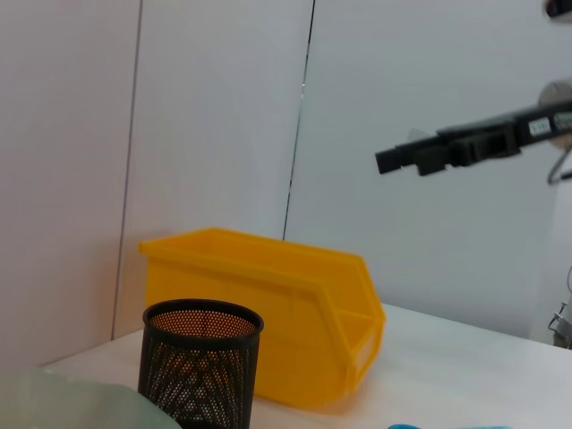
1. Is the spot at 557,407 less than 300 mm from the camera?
nope
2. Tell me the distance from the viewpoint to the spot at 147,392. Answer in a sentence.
In this image, the depth of the spot at 147,392 is roughly 35.4 cm.
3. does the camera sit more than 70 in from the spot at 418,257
nope
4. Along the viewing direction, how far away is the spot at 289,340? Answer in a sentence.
The range from the camera to the spot at 289,340 is 46.5 cm.
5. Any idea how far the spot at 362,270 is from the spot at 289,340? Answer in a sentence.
The direct distance between the spot at 362,270 and the spot at 289,340 works out to 13.5 cm.
